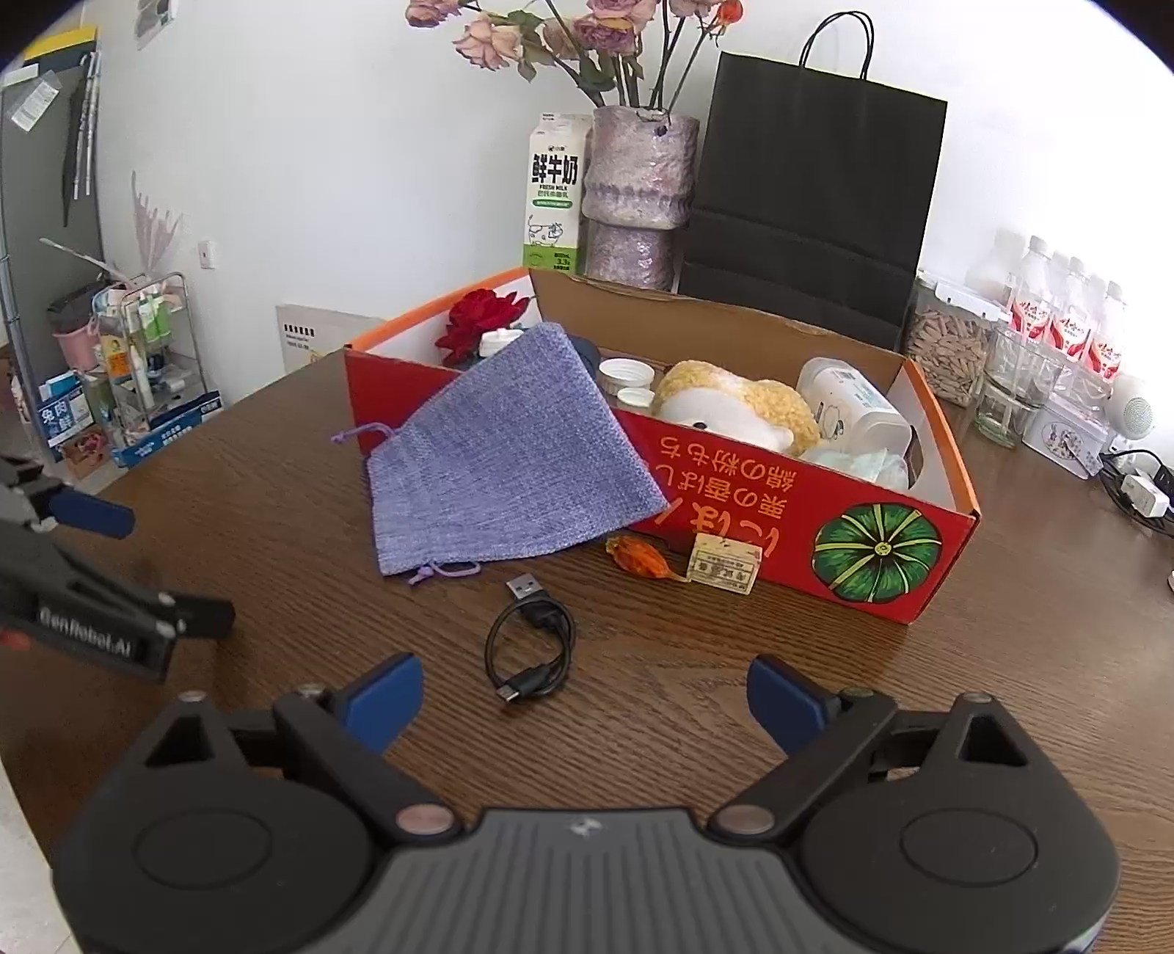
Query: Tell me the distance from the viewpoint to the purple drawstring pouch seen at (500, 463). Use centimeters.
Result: Its depth is about 25.9cm.
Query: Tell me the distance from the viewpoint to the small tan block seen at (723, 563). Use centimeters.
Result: Its depth is about 24.2cm.
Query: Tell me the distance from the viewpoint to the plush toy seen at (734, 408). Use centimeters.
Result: Its depth is about 25.6cm.
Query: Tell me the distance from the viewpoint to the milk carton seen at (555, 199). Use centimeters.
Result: Its depth is about 59.8cm.
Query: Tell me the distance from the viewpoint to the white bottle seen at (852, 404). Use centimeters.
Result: Its depth is about 28.9cm.
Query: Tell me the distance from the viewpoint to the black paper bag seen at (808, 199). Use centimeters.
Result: Its depth is about 46.4cm.
